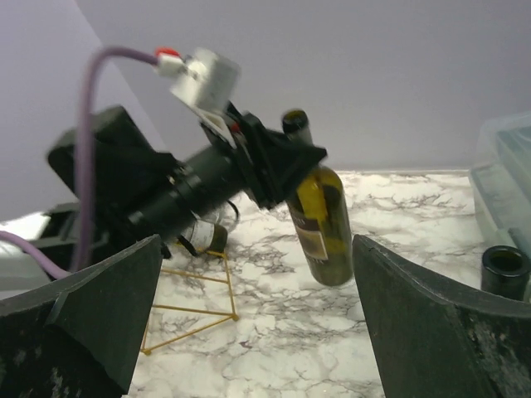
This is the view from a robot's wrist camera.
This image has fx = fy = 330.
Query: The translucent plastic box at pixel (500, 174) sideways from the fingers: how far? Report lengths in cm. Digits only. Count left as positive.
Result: -32.9
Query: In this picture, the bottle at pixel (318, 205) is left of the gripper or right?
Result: right
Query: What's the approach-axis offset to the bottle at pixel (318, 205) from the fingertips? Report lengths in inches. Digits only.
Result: 6.5
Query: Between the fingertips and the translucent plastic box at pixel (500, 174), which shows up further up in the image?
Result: The translucent plastic box at pixel (500, 174).
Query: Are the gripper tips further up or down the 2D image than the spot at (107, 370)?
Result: Up.
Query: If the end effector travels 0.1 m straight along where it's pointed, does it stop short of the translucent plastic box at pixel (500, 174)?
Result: Yep.
